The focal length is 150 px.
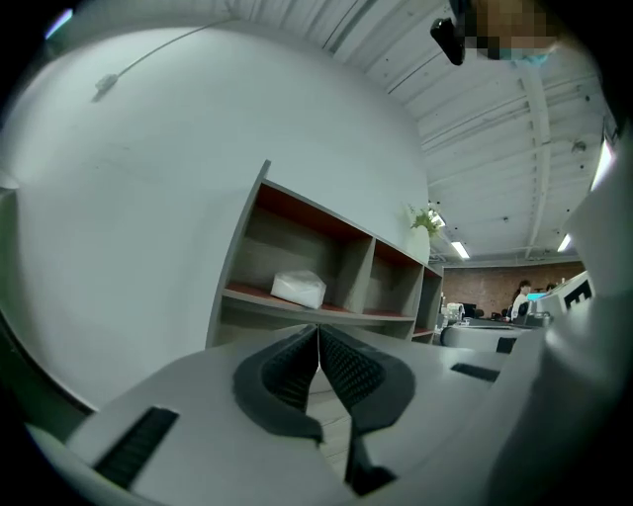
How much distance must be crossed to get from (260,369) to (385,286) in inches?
24.53

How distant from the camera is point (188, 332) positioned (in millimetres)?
274

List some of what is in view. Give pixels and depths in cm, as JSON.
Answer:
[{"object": "pack", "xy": [299, 288], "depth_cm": 28.1}]

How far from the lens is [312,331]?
0.098m

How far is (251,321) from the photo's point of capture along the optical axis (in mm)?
344

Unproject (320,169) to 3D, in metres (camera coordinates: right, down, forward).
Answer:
(0.013, -0.293, 0.477)

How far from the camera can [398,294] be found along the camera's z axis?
1.863 feet

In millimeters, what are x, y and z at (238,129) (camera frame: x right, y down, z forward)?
(-244, -386, 353)

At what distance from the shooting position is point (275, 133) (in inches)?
16.02

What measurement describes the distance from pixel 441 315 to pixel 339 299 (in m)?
2.638

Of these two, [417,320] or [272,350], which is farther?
[417,320]

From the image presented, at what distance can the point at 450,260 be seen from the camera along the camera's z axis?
3.982 meters

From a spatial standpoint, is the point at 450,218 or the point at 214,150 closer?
the point at 214,150

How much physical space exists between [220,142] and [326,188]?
0.365 metres

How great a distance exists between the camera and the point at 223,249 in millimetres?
331

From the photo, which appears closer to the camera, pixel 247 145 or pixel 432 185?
pixel 247 145

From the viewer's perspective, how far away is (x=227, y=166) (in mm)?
342

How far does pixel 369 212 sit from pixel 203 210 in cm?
56.0
